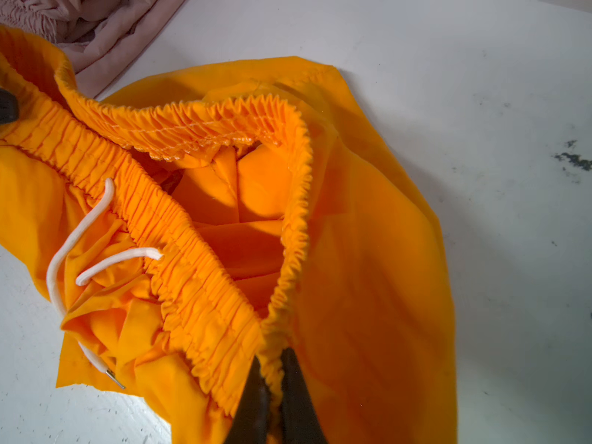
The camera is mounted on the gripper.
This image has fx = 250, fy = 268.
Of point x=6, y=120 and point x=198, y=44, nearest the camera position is point x=6, y=120.
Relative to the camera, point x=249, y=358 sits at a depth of 10.2 centimetres.
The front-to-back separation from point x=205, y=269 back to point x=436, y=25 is 13.4 centimetres.
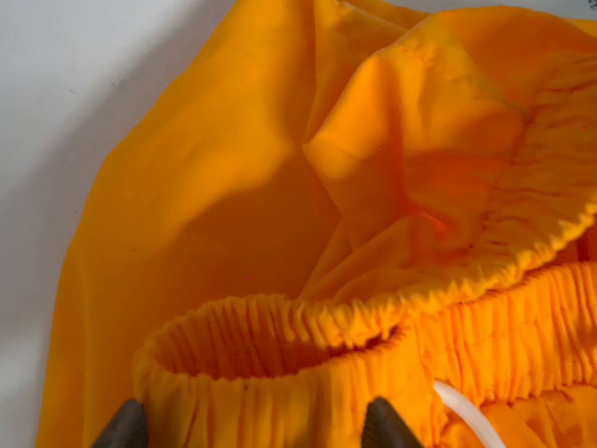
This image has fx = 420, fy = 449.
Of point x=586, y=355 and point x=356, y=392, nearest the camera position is point x=356, y=392.
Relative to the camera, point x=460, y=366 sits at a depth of 14.9 centimetres.
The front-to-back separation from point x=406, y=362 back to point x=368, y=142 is 3.1 centimetres.
